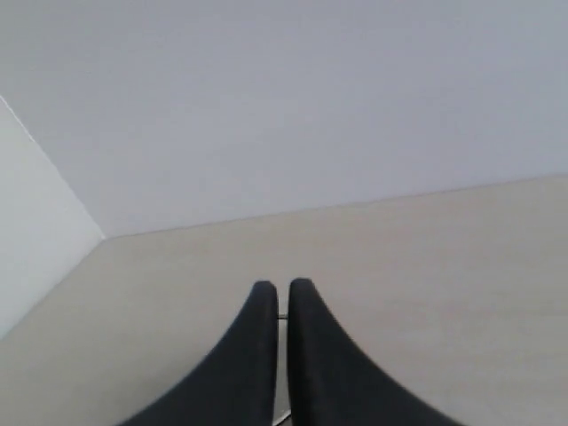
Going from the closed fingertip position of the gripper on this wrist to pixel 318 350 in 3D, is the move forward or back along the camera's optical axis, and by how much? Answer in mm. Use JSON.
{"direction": "back", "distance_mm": 39}

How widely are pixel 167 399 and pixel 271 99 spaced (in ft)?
2.085

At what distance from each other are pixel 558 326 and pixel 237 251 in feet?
1.690

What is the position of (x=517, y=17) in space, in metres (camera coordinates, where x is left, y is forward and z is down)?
(-0.266, 0.501, -0.202)

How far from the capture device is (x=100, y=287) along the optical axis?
3.019ft

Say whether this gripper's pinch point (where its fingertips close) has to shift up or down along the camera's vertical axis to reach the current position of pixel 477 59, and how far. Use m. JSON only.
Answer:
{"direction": "up", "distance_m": 0.199}

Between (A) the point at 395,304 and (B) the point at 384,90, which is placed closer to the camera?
(A) the point at 395,304

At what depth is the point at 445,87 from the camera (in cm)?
57.9

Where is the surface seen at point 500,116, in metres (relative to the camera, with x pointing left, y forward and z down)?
(-0.287, 0.580, -0.104)

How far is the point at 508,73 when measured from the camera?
542mm

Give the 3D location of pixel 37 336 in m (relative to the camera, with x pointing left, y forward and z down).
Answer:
(0.479, 0.863, 0.276)

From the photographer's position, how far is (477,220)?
1.939 ft

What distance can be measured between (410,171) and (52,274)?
781 mm

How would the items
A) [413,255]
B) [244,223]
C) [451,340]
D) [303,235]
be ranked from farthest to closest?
[244,223] > [303,235] > [413,255] > [451,340]

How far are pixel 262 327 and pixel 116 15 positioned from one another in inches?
27.52

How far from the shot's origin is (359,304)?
556 mm

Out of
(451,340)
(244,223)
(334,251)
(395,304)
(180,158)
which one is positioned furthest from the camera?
(244,223)

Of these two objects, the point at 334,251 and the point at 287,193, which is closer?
the point at 334,251

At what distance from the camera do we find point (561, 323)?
421 millimetres

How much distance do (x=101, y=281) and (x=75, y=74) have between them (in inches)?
17.06

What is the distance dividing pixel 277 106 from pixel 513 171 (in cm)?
35.4

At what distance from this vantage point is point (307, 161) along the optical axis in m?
0.728

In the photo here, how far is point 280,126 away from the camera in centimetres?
70.2

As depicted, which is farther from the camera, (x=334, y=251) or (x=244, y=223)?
(x=244, y=223)

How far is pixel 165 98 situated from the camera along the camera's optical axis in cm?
74.1

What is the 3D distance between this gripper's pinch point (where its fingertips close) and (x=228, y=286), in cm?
61.4

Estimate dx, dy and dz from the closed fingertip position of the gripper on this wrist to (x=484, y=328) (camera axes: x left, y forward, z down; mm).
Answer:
(-207, 332, 105)
